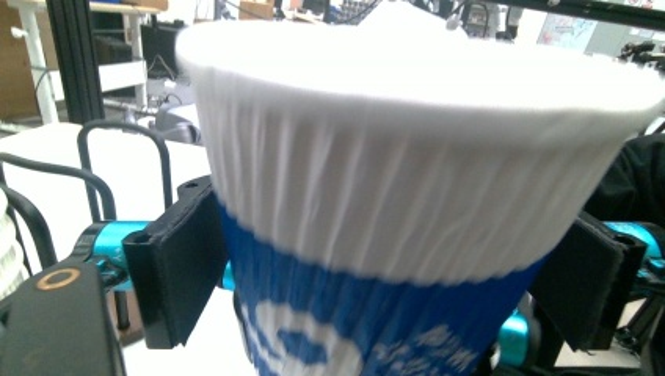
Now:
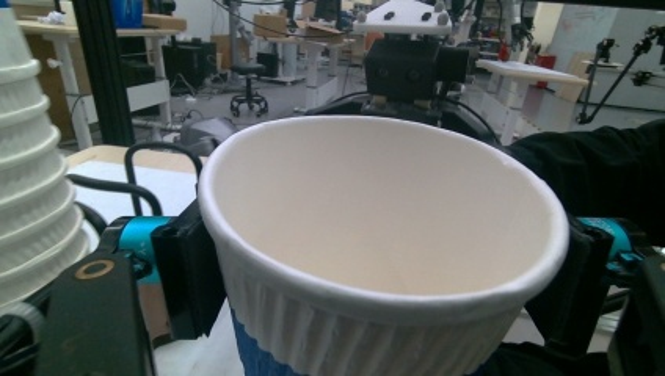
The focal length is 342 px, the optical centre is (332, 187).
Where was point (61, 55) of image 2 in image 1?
[28, 25]
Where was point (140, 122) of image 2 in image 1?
[113, 104]
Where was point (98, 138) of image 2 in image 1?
[64, 117]
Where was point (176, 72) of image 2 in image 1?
[155, 54]
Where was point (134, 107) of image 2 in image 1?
[107, 86]
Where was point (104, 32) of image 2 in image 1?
[74, 2]
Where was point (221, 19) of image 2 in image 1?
[206, 4]
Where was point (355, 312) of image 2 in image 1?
on the gripper
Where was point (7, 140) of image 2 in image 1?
out of view
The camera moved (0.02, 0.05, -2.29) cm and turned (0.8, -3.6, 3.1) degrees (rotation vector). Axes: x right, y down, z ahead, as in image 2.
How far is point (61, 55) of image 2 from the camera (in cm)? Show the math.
Same point in image 1: (28, 25)
Lens distortion: small
Without the rotation = (28, 25) rotated by (-0.8, 3.6, -3.1) degrees = (59, 54)
Shift in x = 59 − 61 = -2 px, too small to triangulate
Depth ≈ 177.2 cm
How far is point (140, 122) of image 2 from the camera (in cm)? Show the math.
Same point in image 1: (113, 104)
Lens distortion: small
Without the rotation = (113, 104) rotated by (-0.8, 3.6, -3.1) degrees = (139, 123)
Shift in x = 139 − 140 = -1 px, too small to triangulate
Depth ≈ 259.5 cm
